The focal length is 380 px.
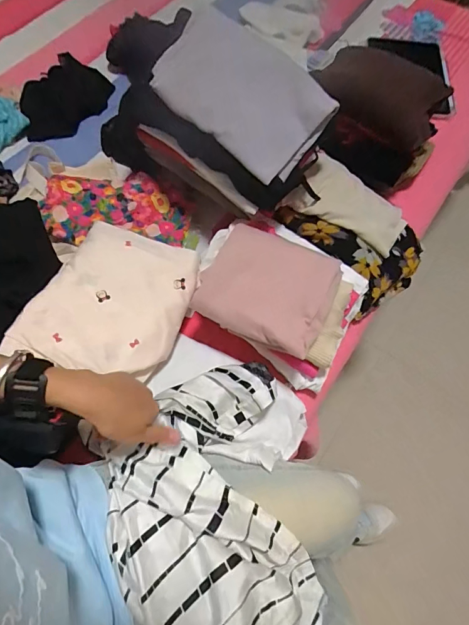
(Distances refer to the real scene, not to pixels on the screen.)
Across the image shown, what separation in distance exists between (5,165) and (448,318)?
52.92 inches

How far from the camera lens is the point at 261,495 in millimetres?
475

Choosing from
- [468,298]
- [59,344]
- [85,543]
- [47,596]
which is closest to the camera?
[47,596]

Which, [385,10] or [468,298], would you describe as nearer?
[385,10]

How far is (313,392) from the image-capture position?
1.970 feet

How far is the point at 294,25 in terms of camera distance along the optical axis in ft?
3.00

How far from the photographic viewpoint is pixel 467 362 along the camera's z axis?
130.6 centimetres

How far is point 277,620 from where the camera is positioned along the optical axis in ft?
1.40

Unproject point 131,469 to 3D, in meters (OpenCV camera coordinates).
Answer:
(-0.119, 0.182, 0.437)

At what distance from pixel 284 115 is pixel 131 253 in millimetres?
294

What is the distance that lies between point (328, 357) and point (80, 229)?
1.471 ft

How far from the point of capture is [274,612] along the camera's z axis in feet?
1.39

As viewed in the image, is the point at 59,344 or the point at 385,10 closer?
the point at 59,344

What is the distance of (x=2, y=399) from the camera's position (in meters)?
0.35

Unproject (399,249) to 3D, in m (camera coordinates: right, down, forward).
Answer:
(0.284, -0.108, 0.655)

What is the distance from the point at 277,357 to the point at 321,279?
0.428 ft

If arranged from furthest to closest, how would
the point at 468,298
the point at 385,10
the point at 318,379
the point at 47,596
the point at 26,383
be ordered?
the point at 468,298 > the point at 385,10 > the point at 318,379 > the point at 26,383 > the point at 47,596

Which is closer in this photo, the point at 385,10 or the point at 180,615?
the point at 180,615

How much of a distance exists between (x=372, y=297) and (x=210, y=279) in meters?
0.29

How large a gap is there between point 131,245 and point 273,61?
312 millimetres

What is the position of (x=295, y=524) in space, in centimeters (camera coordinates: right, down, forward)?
(7.6, 26.3, 47.0)

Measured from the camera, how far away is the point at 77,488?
0.45m

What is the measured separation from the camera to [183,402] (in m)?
0.51
